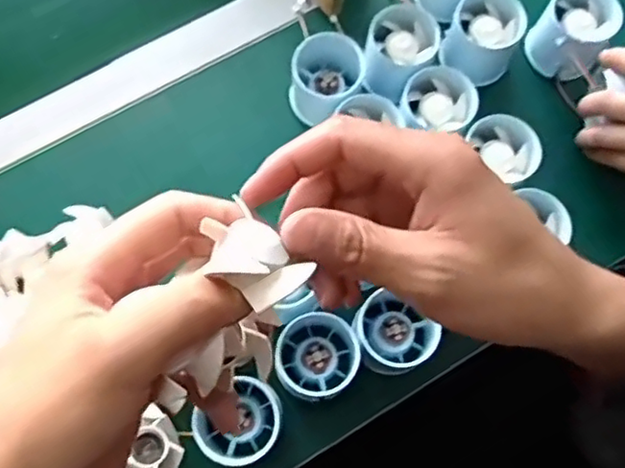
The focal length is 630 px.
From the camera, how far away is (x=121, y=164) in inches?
21.45

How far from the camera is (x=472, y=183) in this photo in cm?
24.1

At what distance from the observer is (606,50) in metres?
0.454

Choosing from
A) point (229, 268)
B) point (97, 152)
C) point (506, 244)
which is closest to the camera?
point (229, 268)

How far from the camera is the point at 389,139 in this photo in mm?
244

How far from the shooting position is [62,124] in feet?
1.659

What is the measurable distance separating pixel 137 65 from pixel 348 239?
36.7cm

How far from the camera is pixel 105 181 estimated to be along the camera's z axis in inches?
21.27

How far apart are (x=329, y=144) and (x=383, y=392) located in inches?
9.53

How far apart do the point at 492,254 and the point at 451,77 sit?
0.249 m

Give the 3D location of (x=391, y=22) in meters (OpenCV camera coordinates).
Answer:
(0.059, -0.160, 0.473)

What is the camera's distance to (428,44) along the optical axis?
0.473m

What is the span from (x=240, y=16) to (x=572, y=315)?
0.394m

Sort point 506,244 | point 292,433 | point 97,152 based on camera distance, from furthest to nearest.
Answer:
point 97,152, point 292,433, point 506,244

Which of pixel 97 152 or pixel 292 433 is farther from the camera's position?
pixel 97 152

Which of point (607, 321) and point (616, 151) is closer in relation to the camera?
point (607, 321)

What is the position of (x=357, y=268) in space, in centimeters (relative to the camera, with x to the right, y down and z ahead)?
(1.7, 1.3, 24.0)

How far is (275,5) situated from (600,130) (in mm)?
277

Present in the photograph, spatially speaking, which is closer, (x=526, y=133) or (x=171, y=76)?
(x=526, y=133)

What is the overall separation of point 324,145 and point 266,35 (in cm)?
31.3

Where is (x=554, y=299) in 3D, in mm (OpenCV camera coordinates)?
(95, 26, 247)

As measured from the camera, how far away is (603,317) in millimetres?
258

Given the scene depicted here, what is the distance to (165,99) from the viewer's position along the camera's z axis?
0.540 m
